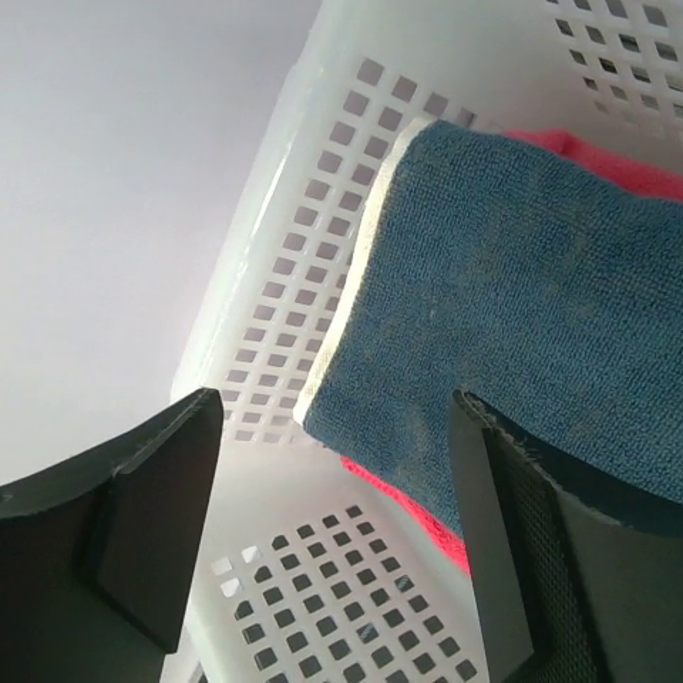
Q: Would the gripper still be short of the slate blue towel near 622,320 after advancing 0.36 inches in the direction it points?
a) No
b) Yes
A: b) Yes
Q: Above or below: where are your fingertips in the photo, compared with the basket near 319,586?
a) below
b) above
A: b) above
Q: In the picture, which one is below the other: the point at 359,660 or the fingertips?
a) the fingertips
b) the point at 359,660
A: b) the point at 359,660
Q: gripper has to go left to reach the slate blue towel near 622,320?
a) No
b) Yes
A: a) No
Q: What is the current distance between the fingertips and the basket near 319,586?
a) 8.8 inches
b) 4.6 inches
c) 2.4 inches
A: b) 4.6 inches
